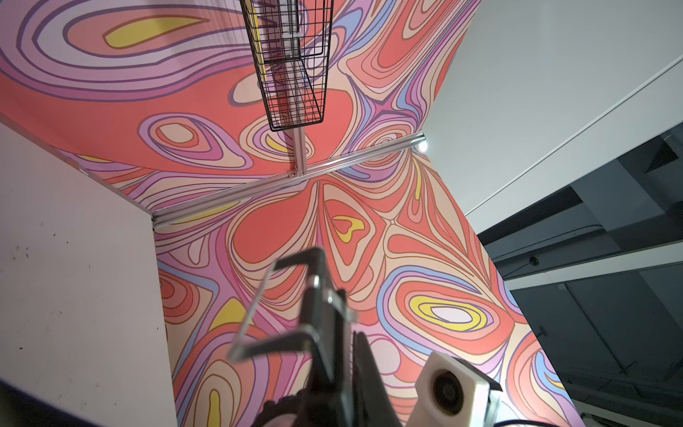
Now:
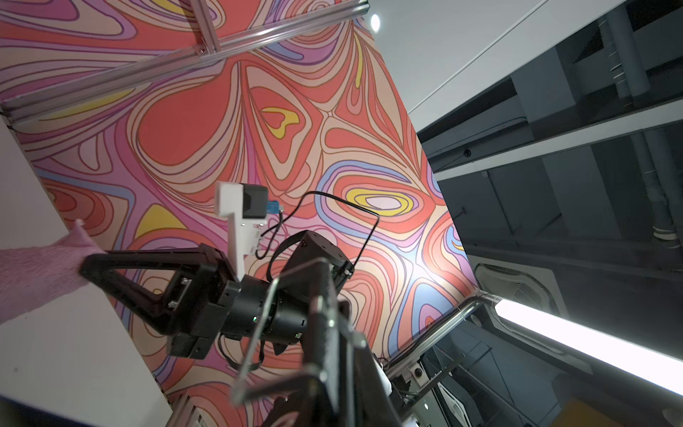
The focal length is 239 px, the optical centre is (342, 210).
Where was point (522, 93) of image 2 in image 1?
[588, 201]
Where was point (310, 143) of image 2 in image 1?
[373, 247]
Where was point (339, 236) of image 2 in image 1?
[403, 350]
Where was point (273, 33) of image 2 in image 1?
[347, 160]
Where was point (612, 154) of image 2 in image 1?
out of view
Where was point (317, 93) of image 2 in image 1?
[381, 204]
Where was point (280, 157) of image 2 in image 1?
[345, 259]
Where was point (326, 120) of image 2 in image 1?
[389, 227]
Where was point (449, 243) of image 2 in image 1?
[542, 375]
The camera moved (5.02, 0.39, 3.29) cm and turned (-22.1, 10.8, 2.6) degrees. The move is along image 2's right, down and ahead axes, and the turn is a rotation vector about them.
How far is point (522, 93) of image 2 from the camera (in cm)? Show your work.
Match in image 1: (588, 201)
Lens distortion: small, but non-square pixels can throw off triangulation
Estimated depth ~ 175.9 cm
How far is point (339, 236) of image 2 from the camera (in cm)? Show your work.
Match in image 1: (403, 350)
Lens distortion: small, but non-square pixels can throw off triangulation
Estimated depth ~ 72.8 cm
